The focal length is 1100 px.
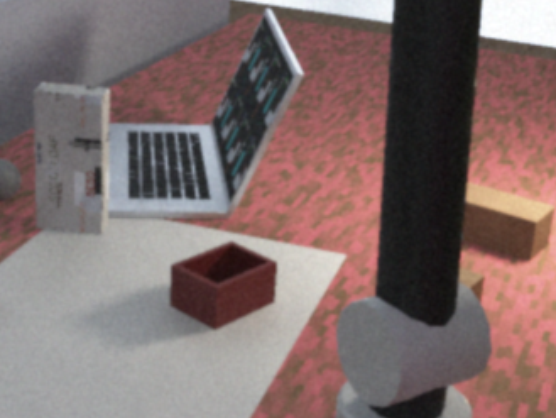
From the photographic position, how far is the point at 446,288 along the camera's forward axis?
95.3 cm

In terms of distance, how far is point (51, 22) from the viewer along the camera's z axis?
1.829 meters

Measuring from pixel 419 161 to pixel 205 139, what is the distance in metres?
0.831

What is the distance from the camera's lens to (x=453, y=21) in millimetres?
868

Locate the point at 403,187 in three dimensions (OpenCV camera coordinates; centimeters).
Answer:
(10.4, -1.8, 92.2)

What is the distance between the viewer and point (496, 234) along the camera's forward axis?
142.2 centimetres

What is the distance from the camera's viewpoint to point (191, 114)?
1.848 metres

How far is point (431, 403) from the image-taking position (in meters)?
0.993

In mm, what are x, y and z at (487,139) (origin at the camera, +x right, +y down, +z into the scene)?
(346, -115, 1828)

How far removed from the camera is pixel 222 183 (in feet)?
5.063

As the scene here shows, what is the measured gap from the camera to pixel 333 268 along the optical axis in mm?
1352
